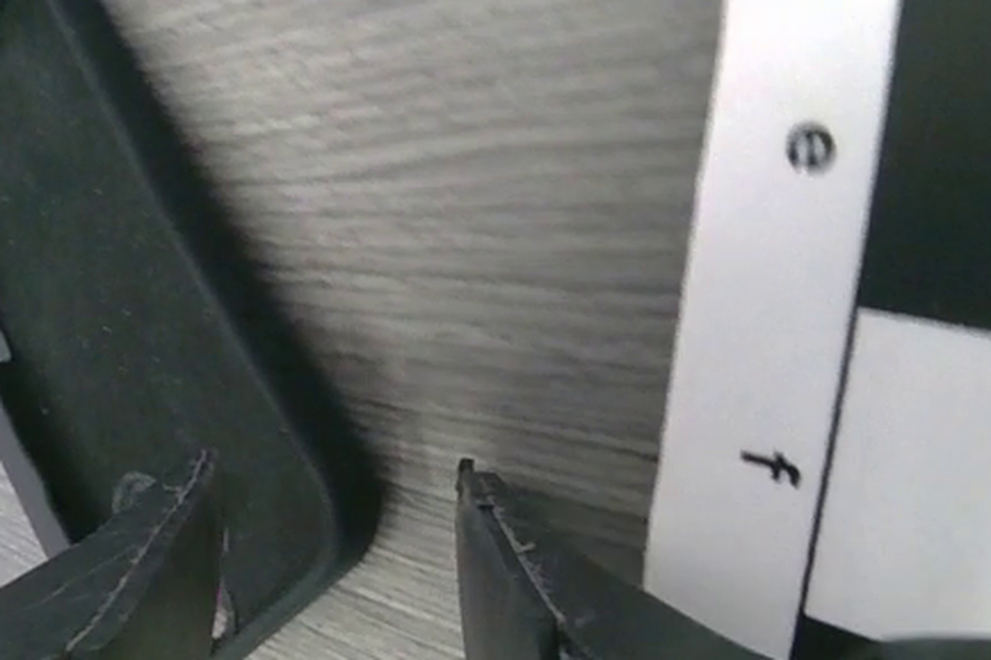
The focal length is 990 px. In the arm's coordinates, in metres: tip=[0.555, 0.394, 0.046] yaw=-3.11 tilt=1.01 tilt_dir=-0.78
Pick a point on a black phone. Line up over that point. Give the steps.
Black phone: at (131, 359)
Spot straight below the gripper: (415, 464)
Error right in the picture ≈ -0.075 m
Error up in the picture ≈ 0.007 m
Picture right, in the arm's axes = (cos(yaw), sin(yaw)) = (cos(-3.11), sin(-3.11)) = (-1.000, -0.032)
Picture up, in the arm's axes = (-sin(yaw), cos(yaw)) = (0.032, -1.000)
Move = error right * picture right + error up * picture up = -0.075 * (-1.000, -0.032) + 0.007 * (0.032, -1.000) = (0.075, -0.005) m
Goal = tip + move = (0.555, 0.394) + (0.075, -0.005) = (0.630, 0.389) m
Length of the move = sqrt(0.075^2 + (-0.005)^2) = 0.075 m
Lined up to begin with (within 0.02 m)? 0.075 >= 0.02, so no
